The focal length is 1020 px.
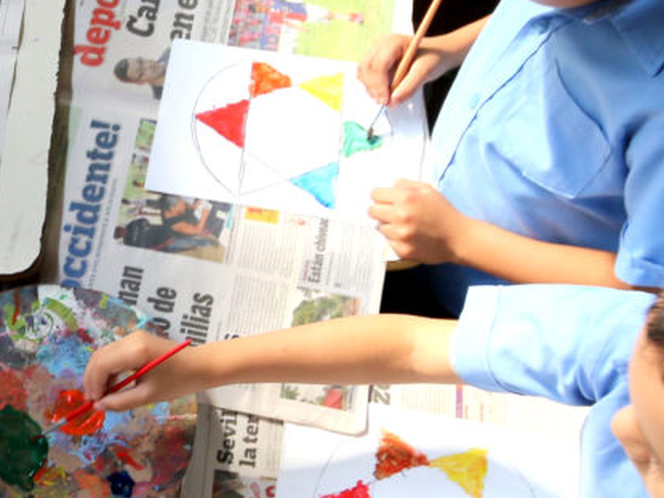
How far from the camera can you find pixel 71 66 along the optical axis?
1129 mm

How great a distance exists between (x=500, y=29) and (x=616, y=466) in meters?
0.46

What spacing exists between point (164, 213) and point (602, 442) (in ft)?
1.55

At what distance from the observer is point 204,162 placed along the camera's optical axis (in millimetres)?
1090

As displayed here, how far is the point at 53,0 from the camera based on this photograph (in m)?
1.13

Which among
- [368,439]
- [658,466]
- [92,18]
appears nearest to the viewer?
[658,466]

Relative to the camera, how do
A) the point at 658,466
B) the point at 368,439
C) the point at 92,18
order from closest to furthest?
the point at 658,466 → the point at 368,439 → the point at 92,18

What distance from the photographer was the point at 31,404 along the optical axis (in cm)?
91

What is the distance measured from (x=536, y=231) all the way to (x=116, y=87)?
474 mm

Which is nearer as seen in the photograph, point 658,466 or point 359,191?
point 658,466

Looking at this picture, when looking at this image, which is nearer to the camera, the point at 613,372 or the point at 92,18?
the point at 613,372

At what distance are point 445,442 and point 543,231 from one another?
263mm

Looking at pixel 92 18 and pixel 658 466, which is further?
pixel 92 18

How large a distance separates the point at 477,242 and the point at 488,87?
0.51 feet

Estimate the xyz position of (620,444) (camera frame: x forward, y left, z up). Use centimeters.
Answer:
(89, -23, -16)

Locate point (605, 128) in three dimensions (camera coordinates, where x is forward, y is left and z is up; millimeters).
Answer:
(947, -230, 103)

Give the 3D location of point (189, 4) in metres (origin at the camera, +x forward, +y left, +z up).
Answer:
(1.18, 0.17, 0.28)

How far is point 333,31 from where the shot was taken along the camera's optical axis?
118cm

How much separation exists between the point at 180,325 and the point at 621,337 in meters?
0.41

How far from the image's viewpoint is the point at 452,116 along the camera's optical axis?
1.13 meters

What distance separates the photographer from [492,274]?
1.15 m

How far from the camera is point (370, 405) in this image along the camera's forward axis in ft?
3.27

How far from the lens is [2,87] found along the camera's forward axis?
1.07 meters
